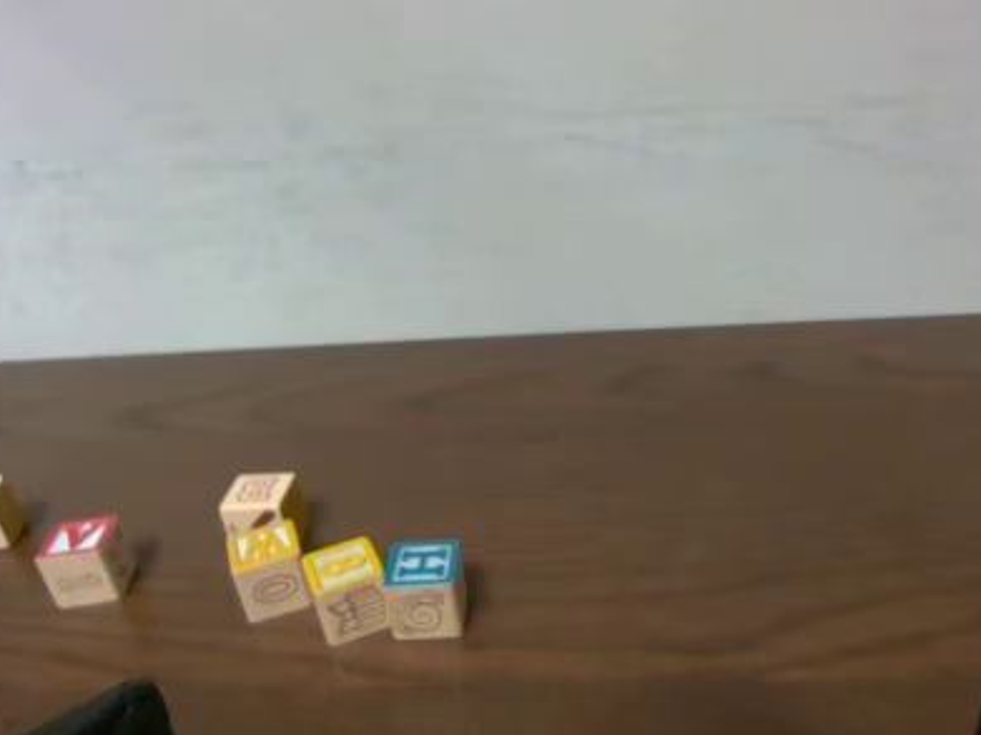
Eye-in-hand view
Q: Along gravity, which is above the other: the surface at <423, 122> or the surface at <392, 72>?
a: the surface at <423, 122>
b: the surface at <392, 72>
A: b
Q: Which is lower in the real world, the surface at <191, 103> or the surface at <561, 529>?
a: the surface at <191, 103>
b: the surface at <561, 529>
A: b
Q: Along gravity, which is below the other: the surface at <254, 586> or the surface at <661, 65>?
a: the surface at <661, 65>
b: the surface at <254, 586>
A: b
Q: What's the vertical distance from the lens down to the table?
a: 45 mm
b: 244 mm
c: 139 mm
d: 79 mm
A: b
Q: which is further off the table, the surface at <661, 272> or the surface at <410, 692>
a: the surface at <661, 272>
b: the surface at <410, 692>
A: a
